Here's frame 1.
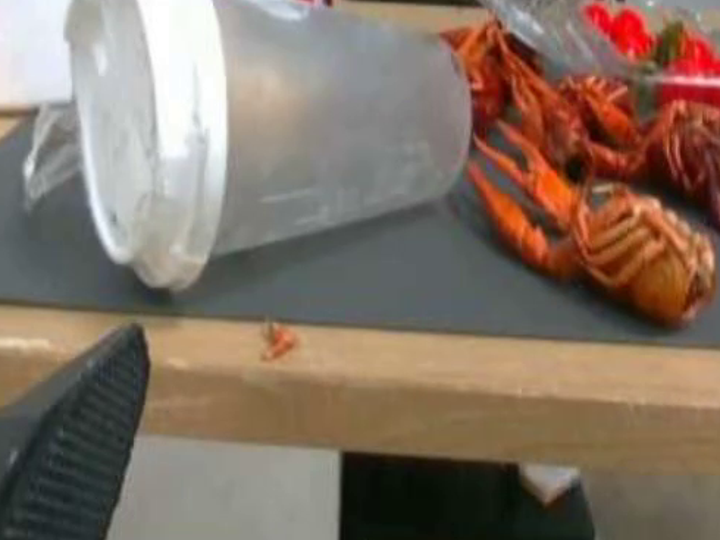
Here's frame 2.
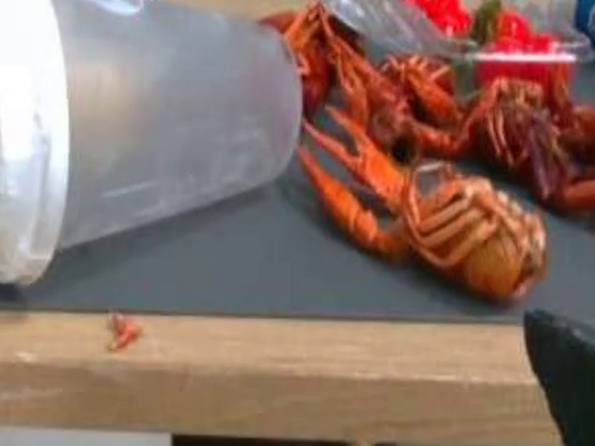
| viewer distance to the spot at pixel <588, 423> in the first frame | 23.0 centimeters |
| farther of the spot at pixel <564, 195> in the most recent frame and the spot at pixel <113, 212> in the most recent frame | the spot at pixel <564, 195> in the most recent frame |
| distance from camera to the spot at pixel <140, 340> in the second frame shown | 22.3 centimeters |
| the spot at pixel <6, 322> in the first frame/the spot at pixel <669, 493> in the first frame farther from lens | the spot at pixel <669, 493> in the first frame |
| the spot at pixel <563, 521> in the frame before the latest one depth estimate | 125.7 centimeters |
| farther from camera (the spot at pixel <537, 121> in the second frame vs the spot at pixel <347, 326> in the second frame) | the spot at pixel <537, 121> in the second frame |
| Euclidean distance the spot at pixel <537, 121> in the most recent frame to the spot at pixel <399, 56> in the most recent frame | 9.5 centimeters |
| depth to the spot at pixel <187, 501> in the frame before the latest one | 116.0 centimeters |
